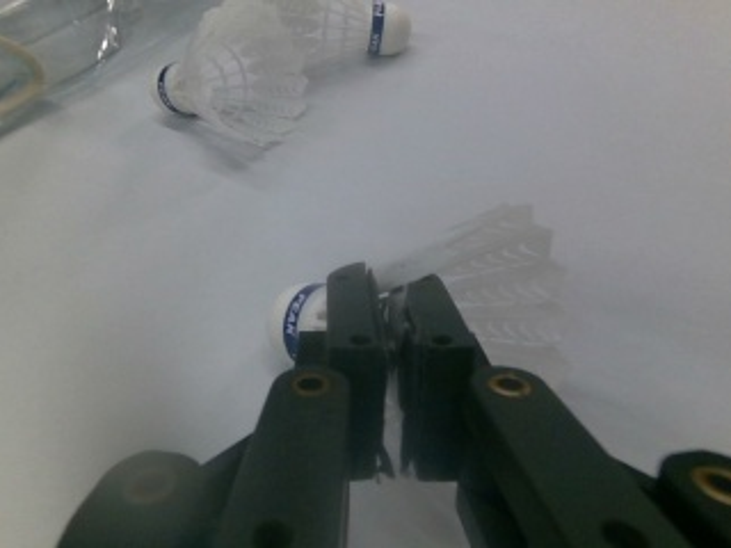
> Compute the depth of point (478, 284) in camera coordinates. In centimeters, please.
approx. 15.2 cm
> Can you tell how far the feather shuttlecock at (469, 275) is from the camera in centimeters?
approx. 15.4 cm
> depth of point (400, 236)
In centimeters, please.
approx. 18.7 cm
> Is point (177, 327) or point (311, 81) the nearer one?
point (177, 327)
> Which of the two, point (37, 480) or point (348, 26), is further from the camera?
point (348, 26)
> Where along the depth axis is point (81, 154), counting from the camera in centimeters?
approx. 25.1 cm
> Calculate the distance from the feather shuttlecock at (469, 275) to point (348, 26). In centimeters, please.
approx. 16.6 cm
